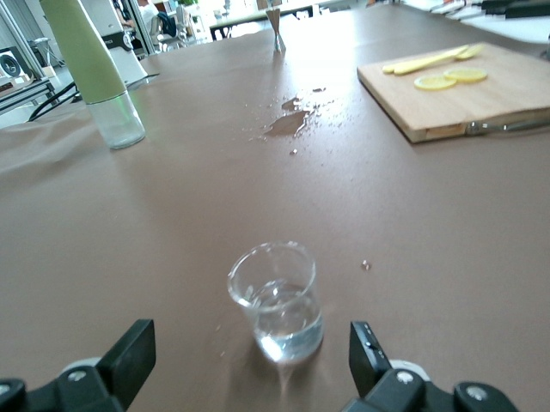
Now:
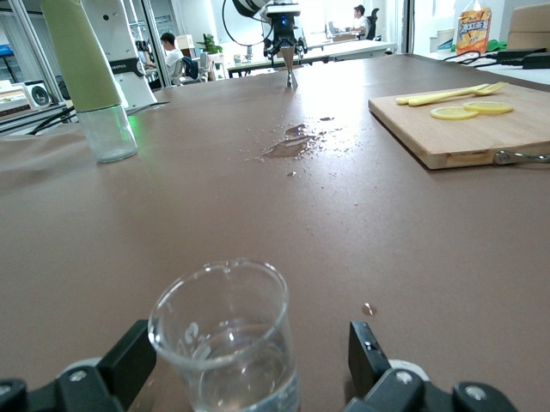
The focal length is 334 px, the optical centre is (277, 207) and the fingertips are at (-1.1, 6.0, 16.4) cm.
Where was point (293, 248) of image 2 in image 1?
[304, 222]
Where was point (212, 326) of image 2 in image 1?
[261, 286]
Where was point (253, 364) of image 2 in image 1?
[290, 310]
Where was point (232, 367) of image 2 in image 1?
[276, 313]
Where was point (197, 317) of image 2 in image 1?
[252, 281]
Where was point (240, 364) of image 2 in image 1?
[279, 311]
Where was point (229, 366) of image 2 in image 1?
[274, 312]
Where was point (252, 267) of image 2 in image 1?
[284, 246]
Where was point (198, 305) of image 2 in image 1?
[252, 274]
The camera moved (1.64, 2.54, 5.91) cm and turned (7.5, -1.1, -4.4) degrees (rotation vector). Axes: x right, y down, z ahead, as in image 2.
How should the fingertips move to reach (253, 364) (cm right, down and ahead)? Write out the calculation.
In image 1: (290, 310)
Lens distortion: small
Corrected for the turn = (290, 310) rotated by (-7.5, 1.1, 4.4) degrees = (287, 361)
Shift in x = 287 - 253 = 34 px
Pixels from centre = 287 - 277 = 10 px
Depth = (focal length × move right - pixels from centre × move ahead) / shift = (334 × 1.64 - 10 × 5.91) / 34 = (547.76 - 59.1) / 34 = 488.66 / 34 = 14.4 cm
Right of the camera = (x - centre x) × depth / focal length = (253 - 277) × 14.4 / 334 = -1.0 cm
Down from the camera = (y - centre y) × depth / focal length = (364 - 207) × 14.4 / 334 = 6.8 cm
Offset = (right, down, depth) - fingertips = (-1.0, 6.8, 14.4) - (-1.1, 6.0, 16.4) = (0.1, 0.8, -2.0) cm
Between the fingers? yes
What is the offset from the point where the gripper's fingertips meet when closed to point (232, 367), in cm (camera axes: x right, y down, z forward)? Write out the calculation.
In image 1: (276, 313)
Lens distortion: small
Corrected for the turn = (276, 313) rotated by (-7.5, 1.1, 4.4) degrees = (272, 363)
Shift in x = 272 - 232 = 40 px
Pixels from centre = 272 - 277 = -5 px
Depth = (focal length × move right - pixels from centre × move ahead) / shift = (334 × 1.64 - (-5) × 5.91) / 40 = (547.76 - (-29.55)) / 40 = 577.31 / 40 = 14.4 cm
Right of the camera = (x - centre x) × depth / focal length = (232 - 277) × 14.4 / 334 = -1.9 cm
Down from the camera = (y - centre y) × depth / focal length = (367 - 207) × 14.4 / 334 = 6.9 cm
Offset = (right, down, depth) - fingertips = (-1.9, 6.9, 14.4) - (-1.1, 6.0, 16.4) = (-0.8, 0.9, -2.0) cm
Between the fingers? yes
